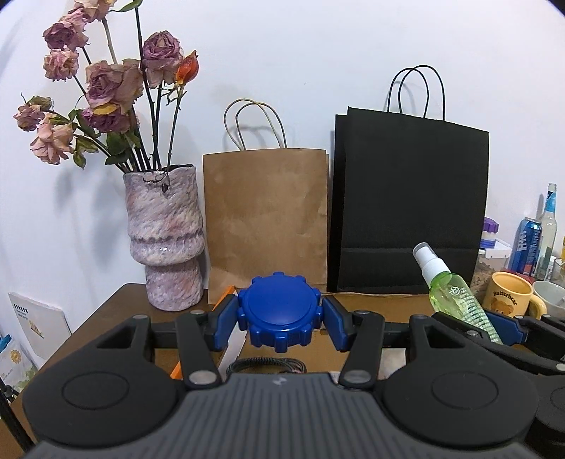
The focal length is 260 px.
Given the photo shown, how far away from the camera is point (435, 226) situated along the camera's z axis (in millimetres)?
354

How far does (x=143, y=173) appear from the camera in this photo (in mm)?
335

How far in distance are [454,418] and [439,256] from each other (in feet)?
1.292

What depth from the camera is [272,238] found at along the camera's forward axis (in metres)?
0.415

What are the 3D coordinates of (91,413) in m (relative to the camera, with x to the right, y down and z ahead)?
(-0.041, 0.039, 0.036)

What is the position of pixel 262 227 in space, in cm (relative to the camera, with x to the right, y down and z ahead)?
(-3.0, -1.3, 41.5)

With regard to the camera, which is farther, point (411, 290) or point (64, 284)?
point (64, 284)

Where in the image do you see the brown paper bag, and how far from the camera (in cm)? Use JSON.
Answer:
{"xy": [265, 219], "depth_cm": 41.2}

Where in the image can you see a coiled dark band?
(267, 365)

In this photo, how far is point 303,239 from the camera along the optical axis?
0.411 meters

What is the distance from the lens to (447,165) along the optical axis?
0.328 meters

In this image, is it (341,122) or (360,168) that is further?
(341,122)

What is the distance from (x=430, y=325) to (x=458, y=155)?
0.354 metres

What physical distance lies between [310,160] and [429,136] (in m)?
0.188

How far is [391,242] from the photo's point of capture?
0.366 meters

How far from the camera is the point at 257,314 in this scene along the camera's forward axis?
140 millimetres

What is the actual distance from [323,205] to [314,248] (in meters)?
0.068

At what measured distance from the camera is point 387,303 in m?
0.351

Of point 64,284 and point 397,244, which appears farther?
point 64,284
